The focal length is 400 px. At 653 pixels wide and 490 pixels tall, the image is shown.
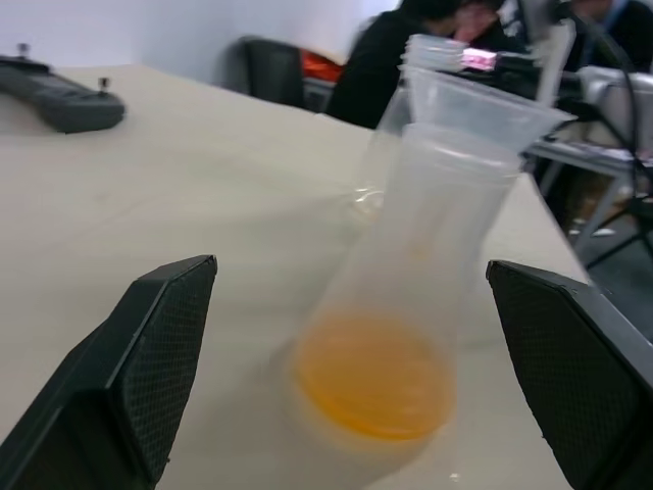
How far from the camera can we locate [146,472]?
2.52 inches

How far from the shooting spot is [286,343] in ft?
0.735

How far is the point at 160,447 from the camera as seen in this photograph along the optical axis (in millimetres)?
68

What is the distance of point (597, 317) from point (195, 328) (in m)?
0.075

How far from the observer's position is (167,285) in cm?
7.4

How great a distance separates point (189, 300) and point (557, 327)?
0.070 meters

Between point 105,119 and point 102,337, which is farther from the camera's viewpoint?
point 105,119

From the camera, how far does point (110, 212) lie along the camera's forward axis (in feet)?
1.034

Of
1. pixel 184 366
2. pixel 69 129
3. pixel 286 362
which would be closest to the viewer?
pixel 184 366

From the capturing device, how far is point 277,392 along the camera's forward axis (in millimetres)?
195

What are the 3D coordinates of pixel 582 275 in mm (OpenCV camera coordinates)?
(259, 27, 396)

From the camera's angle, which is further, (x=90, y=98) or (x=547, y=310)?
(x=90, y=98)

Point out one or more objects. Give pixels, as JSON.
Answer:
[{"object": "bottle", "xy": [418, 256]}]

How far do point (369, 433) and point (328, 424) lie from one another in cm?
2.0

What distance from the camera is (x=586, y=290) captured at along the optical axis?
71 mm

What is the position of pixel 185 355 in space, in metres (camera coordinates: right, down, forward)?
(-0.027, 0.021, 0.078)

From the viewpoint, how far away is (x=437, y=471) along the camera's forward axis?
17.7cm

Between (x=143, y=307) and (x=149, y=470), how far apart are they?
0.085ft
